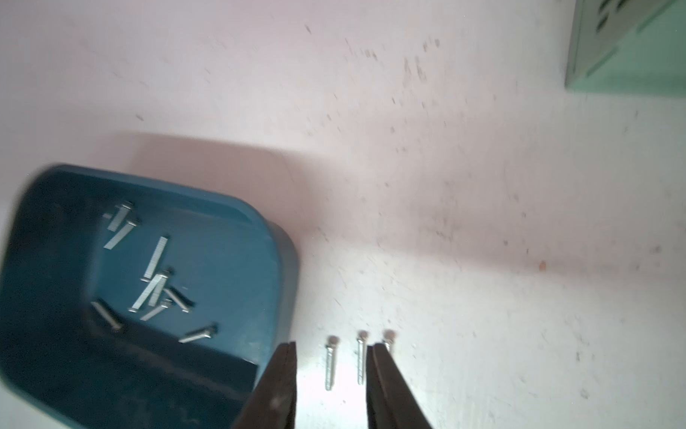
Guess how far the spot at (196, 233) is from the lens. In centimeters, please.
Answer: The spot at (196, 233) sits about 23.6 cm away.
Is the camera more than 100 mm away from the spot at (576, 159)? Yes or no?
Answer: yes
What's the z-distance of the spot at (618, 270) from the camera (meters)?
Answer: It's 0.175 m away.
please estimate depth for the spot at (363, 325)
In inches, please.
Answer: Somewhere near 7.9 in.
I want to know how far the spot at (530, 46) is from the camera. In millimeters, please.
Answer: The depth is 201 mm.
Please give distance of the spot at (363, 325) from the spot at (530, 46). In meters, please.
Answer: 0.243 m or so.
